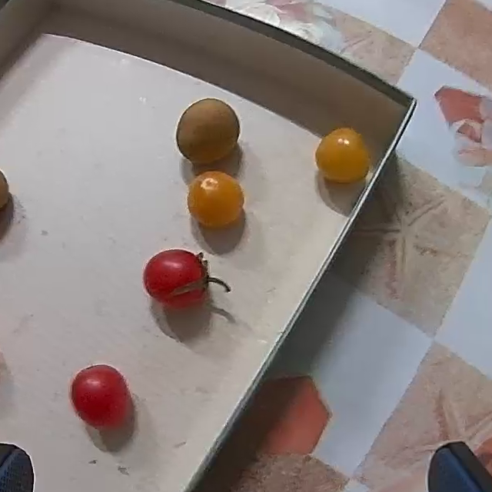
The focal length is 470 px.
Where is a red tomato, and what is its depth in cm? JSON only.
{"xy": [97, 391], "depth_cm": 16.0}
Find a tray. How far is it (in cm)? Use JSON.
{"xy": [68, 85], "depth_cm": 20.3}
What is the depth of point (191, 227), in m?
0.186
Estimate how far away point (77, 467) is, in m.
0.176
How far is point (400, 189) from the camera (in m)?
0.184
